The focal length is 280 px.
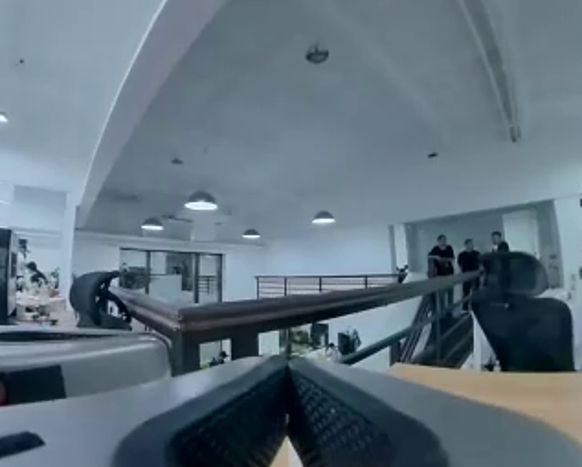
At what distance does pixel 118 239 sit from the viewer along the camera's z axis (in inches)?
237.07

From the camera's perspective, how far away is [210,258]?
6509 millimetres

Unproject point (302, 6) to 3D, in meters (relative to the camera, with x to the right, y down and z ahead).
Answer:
(0.118, -2.282, 2.287)

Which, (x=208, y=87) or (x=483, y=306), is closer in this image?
(x=483, y=306)

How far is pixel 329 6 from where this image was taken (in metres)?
2.276

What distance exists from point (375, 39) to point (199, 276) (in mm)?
5863

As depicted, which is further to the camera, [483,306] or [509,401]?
[483,306]

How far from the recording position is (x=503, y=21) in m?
1.990

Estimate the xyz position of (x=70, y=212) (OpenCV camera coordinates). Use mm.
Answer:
(-3676, -326, 3858)

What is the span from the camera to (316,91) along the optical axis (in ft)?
12.066

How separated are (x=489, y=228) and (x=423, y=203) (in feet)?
5.172

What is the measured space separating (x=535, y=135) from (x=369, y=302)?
5780 mm

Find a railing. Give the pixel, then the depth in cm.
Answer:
(285, 302), 72.6 cm

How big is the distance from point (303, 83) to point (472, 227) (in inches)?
184.71

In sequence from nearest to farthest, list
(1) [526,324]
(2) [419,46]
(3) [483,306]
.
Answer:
(1) [526,324] → (3) [483,306] → (2) [419,46]

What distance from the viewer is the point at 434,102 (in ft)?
12.262

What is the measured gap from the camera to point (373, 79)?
3390mm

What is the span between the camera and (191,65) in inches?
121.13
